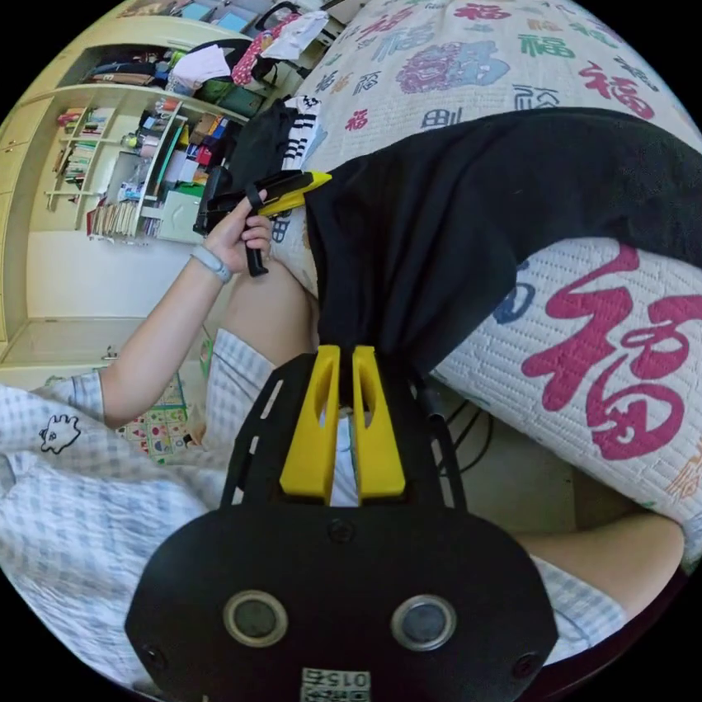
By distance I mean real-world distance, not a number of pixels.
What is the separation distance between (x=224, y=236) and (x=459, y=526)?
367mm

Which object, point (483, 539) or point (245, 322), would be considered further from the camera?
point (245, 322)

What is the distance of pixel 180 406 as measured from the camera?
136.1 centimetres

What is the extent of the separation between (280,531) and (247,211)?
35.3 cm

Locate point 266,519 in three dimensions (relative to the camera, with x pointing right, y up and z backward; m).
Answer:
(-0.020, -0.040, -0.045)

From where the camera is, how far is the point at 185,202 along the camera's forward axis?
146.5cm

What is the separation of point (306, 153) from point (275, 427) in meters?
0.546

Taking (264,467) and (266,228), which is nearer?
(264,467)

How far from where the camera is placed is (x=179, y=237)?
1.615 meters

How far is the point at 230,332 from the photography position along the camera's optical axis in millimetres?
320

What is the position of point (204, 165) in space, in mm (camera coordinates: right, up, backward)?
(-1418, 1815, -1565)

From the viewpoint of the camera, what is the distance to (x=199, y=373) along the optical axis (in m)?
1.742

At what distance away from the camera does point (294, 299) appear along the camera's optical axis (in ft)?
1.319

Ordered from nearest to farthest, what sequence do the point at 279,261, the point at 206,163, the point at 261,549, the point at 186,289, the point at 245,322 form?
the point at 261,549, the point at 186,289, the point at 245,322, the point at 279,261, the point at 206,163

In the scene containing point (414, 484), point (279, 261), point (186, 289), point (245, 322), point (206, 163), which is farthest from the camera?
point (206, 163)

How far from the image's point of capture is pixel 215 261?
27.6 centimetres

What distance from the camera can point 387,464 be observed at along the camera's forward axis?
0.212 ft

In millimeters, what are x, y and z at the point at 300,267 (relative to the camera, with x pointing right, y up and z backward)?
(-91, 151, -401)

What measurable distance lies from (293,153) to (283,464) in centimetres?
56.1

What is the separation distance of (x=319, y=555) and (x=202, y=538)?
2.9 cm

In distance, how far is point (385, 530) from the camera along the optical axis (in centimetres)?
4.4

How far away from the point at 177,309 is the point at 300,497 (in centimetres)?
31.7

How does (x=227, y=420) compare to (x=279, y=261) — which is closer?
(x=227, y=420)
